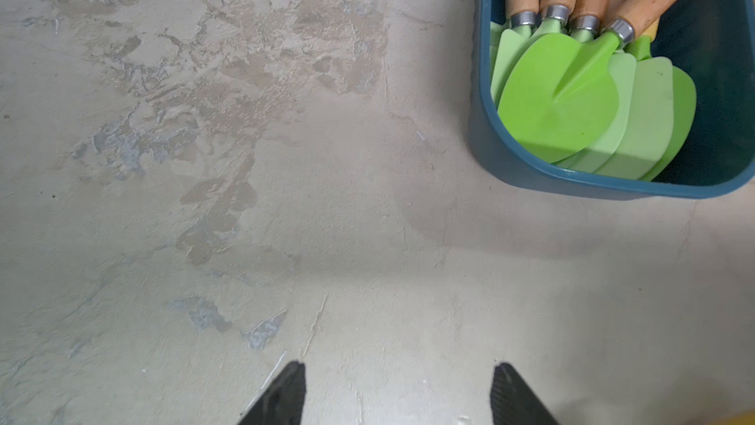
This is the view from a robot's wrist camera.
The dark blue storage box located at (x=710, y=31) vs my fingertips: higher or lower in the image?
Higher
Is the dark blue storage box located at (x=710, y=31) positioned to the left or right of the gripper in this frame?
Right
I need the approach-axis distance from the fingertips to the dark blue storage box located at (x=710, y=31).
17.1 centimeters
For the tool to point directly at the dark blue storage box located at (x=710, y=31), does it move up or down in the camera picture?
Up
